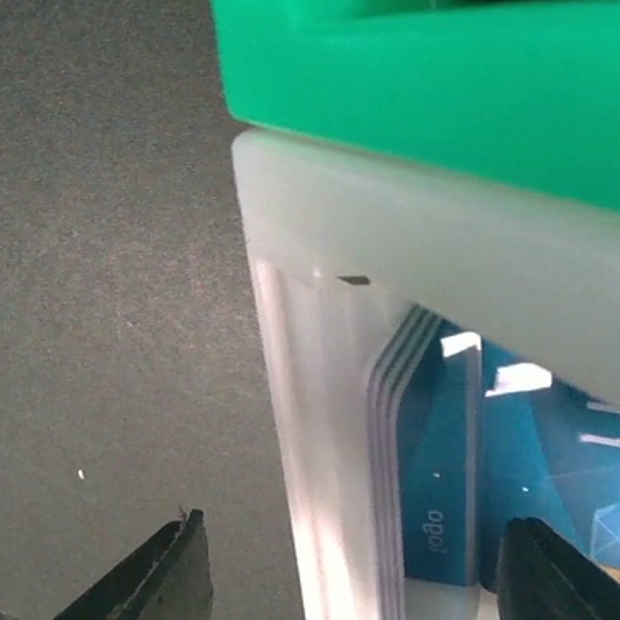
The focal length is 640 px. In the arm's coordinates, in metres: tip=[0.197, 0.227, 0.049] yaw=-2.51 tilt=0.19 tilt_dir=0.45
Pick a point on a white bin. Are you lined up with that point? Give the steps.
White bin: pixel (360, 261)
Spot straight below the gripper: (356, 546)
Error right in the image ≈ 0.003 m
Error up in the image ≈ 0.050 m
Image right, in the arm's axes = (cos(yaw), sin(yaw)) = (cos(-2.51), sin(-2.51)) = (-0.807, -0.590)
Image up, in the arm's axes = (-sin(yaw), cos(yaw)) = (0.590, -0.807)
Move = error right · image right + error up · image up = 0.003 · (-0.807, -0.590) + 0.050 · (0.590, -0.807) = (0.027, -0.042) m
Target = tip + move = (0.197, 0.227) + (0.027, -0.042) = (0.224, 0.185) m
Distance to move = √(0.027² + (-0.042)²) = 0.050 m
Lined up (within 0.02 m)? 0.050 ≥ 0.02, so no
